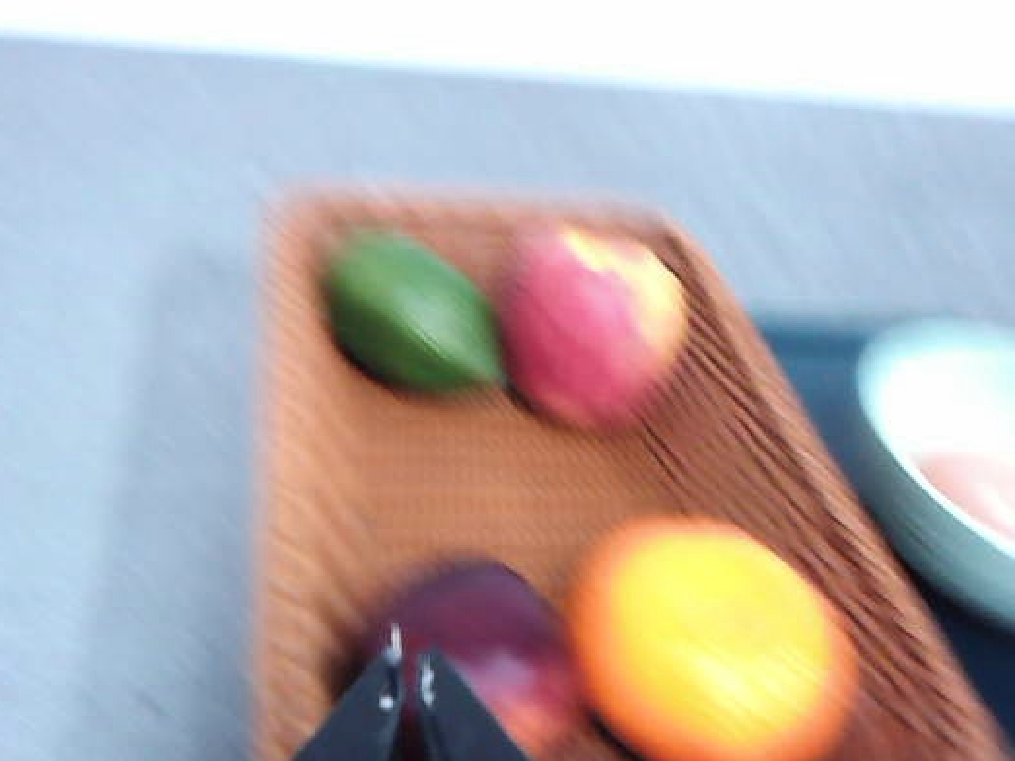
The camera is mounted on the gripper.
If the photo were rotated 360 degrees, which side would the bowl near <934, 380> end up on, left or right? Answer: right
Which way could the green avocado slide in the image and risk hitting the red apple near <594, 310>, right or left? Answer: right
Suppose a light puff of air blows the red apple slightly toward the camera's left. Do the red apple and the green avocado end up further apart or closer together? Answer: closer together
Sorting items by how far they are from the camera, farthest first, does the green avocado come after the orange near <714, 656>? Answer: no
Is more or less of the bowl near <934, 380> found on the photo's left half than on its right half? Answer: less
